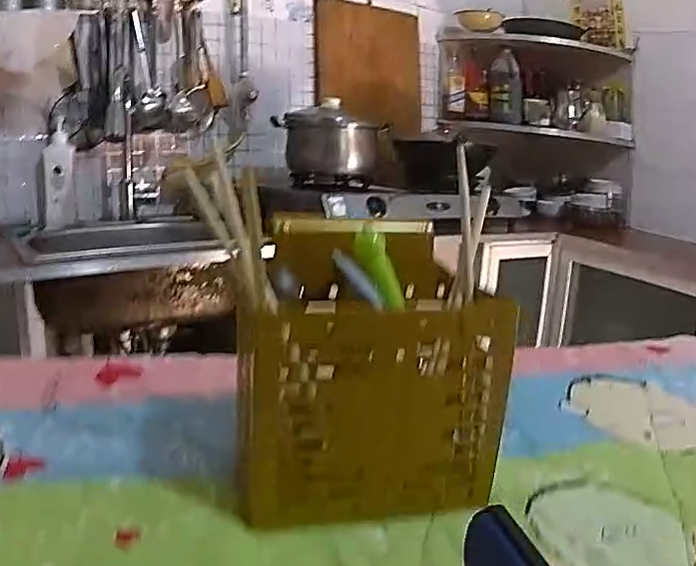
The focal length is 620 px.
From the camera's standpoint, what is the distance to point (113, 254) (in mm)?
1046

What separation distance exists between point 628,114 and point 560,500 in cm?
208.1

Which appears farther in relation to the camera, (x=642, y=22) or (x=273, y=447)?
(x=642, y=22)

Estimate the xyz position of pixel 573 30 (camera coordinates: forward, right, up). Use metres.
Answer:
(1.994, 0.847, 0.901)

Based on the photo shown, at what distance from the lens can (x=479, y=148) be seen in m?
1.697

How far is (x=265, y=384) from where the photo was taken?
30.3 centimetres

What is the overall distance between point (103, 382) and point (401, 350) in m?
0.279

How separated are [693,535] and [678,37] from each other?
2090 millimetres

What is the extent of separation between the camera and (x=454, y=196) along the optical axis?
1.629 meters

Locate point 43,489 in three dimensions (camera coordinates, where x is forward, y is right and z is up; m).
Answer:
(0.319, -0.177, -0.122)

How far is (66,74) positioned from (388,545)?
4.605 ft

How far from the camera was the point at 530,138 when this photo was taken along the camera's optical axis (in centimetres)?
242.2

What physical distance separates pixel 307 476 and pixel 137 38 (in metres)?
1.439

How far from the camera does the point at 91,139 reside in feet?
4.744

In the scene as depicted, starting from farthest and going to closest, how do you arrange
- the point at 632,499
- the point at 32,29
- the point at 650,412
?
the point at 32,29 → the point at 650,412 → the point at 632,499

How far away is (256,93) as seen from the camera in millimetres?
1633

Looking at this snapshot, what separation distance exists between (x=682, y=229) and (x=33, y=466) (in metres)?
2.169

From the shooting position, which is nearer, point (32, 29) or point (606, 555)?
point (606, 555)

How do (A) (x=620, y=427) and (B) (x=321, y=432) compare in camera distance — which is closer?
(B) (x=321, y=432)

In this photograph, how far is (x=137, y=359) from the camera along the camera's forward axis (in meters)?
0.527

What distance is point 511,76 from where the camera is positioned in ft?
6.830

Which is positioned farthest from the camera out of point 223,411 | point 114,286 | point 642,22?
point 642,22

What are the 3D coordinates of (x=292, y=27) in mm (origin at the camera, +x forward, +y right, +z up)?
(1777, -139, 782)
